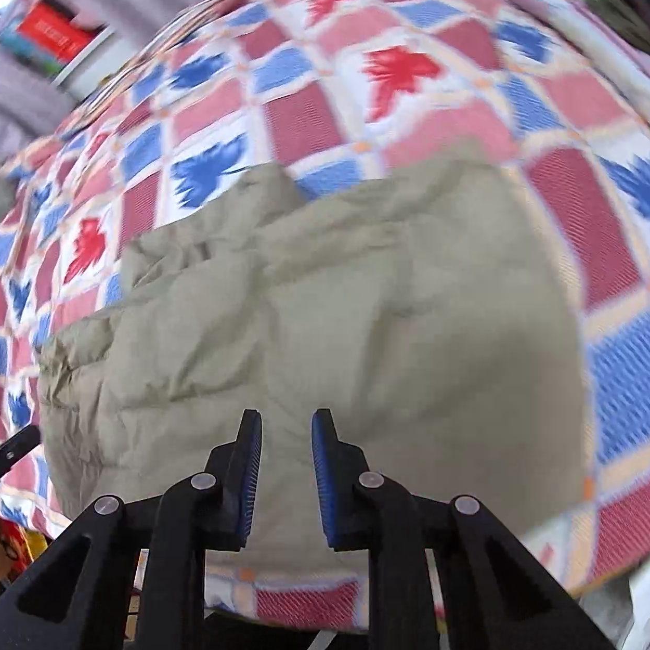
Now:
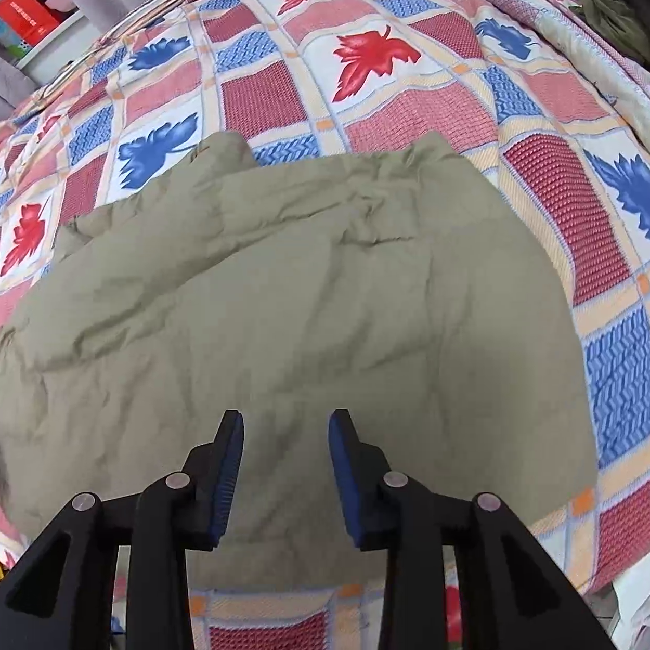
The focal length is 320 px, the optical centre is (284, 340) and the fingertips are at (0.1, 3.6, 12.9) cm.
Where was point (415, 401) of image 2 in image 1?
[431, 407]
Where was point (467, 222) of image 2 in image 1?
[488, 244]
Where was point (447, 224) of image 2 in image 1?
[470, 248]
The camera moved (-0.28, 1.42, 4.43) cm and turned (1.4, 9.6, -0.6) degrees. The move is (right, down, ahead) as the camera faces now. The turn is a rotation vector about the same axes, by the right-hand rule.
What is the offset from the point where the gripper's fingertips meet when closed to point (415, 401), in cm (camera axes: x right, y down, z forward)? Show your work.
Same point in image 1: (431, 407)
Lens distortion: too large to triangulate
Estimated depth ≈ 13.8 cm
Right of the camera ≈ 6.1 cm
Down from the camera ≈ 2.9 cm
Offset = (right, down, depth) - fingertips = (6.1, 2.9, 13.8) - (0.1, 3.6, 12.9) = (6.0, -0.7, 0.9) cm
Would closing now pinch that exact spot? no
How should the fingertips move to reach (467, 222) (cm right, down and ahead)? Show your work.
Same point in image 1: (488, 244)
Lens distortion: too large to triangulate
Estimated depth ≈ 15.5 cm
Right of the camera ≈ 10.7 cm
Down from the camera ≈ -6.9 cm
Offset = (right, down, depth) - fingertips = (10.7, -6.9, 15.5) - (0.1, 3.6, 12.9) = (10.6, -10.5, 2.6) cm
Would closing now pinch that exact spot? no
